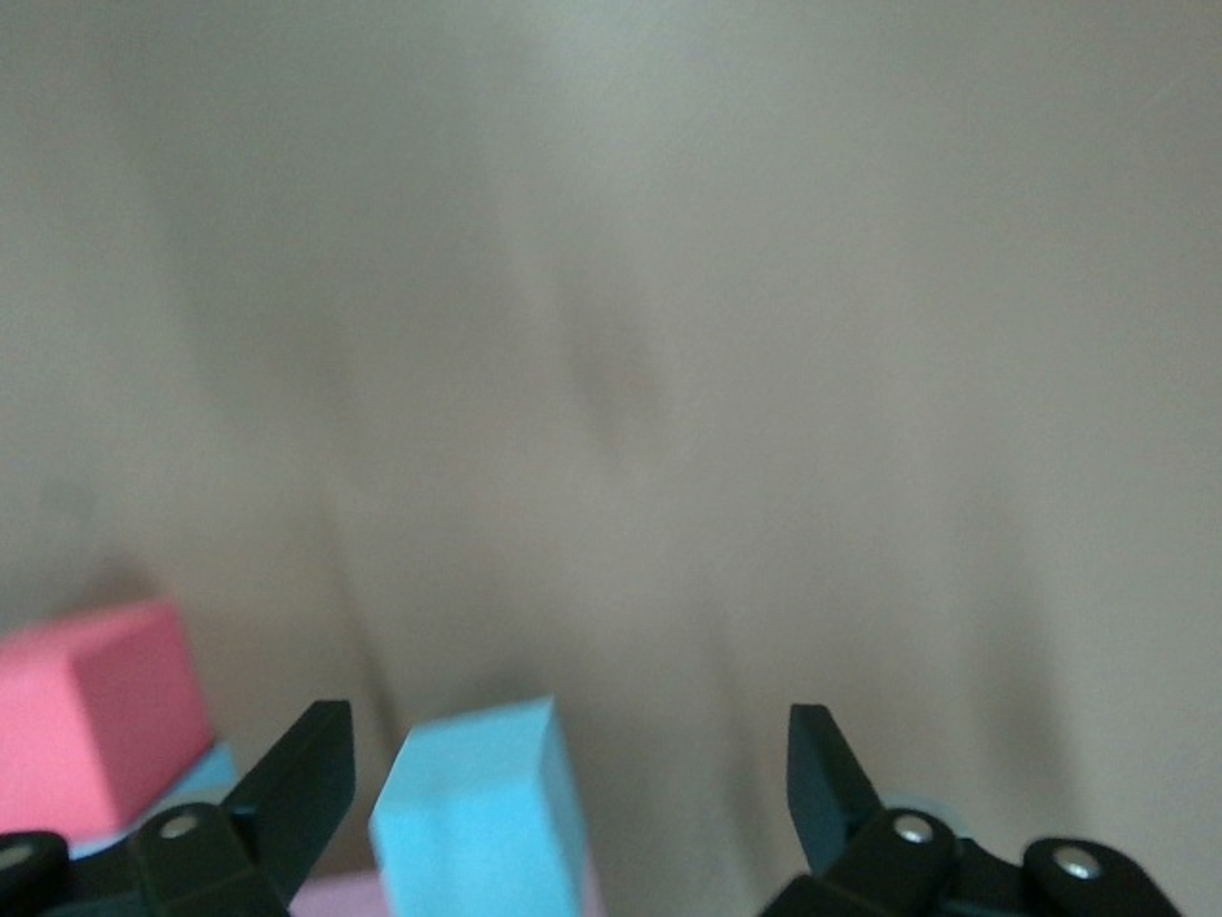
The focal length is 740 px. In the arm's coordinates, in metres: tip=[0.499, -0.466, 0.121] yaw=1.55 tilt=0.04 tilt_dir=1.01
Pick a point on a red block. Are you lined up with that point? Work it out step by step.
Red block: at (104, 717)
Spot straight below the gripper: (580, 589)
Error right in the picture: about -0.156 m
Error up in the picture: about -0.026 m
Picture right, in the arm's axes = (cos(yaw), sin(yaw)) = (cos(1.55), sin(1.55)) = (0.021, 1.000)
Picture up, in the arm's axes = (-sin(yaw), cos(yaw)) = (-1.000, 0.021)
Move = error right * picture right + error up * picture up = -0.156 * (0.021, 1.000) + (-0.026) * (-1.000, 0.021) = (0.023, -0.157) m
Target = tip + move = (0.499, -0.466) + (0.023, -0.157) = (0.522, -0.623) m
Length of the move = sqrt(0.023^2 + (-0.157)^2) = 0.159 m
Lined up (within 0.02 m)? 0.159 >= 0.02, so no
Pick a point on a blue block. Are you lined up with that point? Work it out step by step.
Blue block: at (478, 830)
Spot straight below the gripper: (580, 589)
Error right in the picture: about -0.031 m
Error up in the picture: about -0.054 m
Picture right, in the arm's axes = (cos(yaw), sin(yaw)) = (cos(1.55), sin(1.55)) = (0.021, 1.000)
Picture up, in the arm's axes = (-sin(yaw), cos(yaw)) = (-1.000, 0.021)
Move = error right * picture right + error up * picture up = -0.031 * (0.021, 1.000) + (-0.054) * (-1.000, 0.021) = (0.053, -0.032) m
Target = tip + move = (0.499, -0.466) + (0.053, -0.032) = (0.552, -0.498) m
Length of the move = sqrt(0.053^2 + (-0.032)^2) = 0.062 m
Lined up (within 0.02 m)? 0.062 >= 0.02, so no
